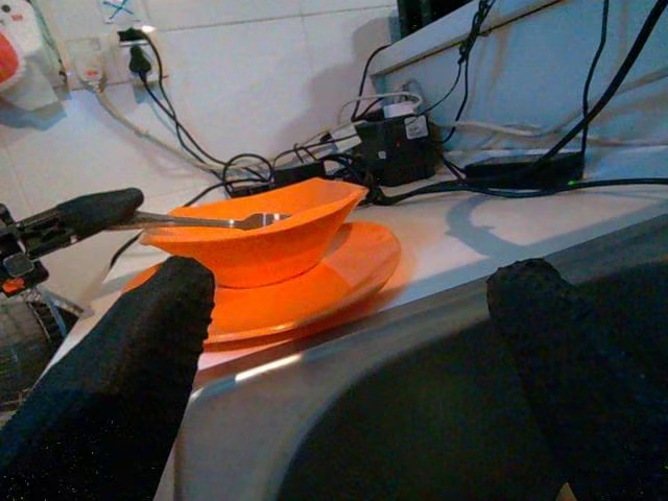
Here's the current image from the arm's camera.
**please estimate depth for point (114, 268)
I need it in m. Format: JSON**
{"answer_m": 0.540}

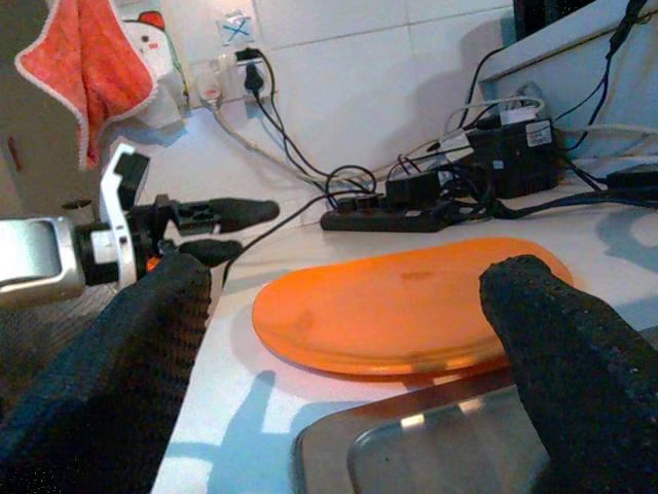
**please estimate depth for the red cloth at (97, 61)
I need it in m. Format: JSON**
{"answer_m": 0.634}

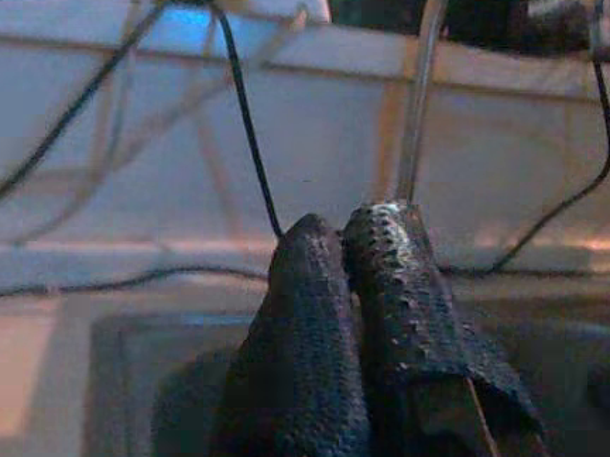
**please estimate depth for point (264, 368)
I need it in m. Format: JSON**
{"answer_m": 0.063}

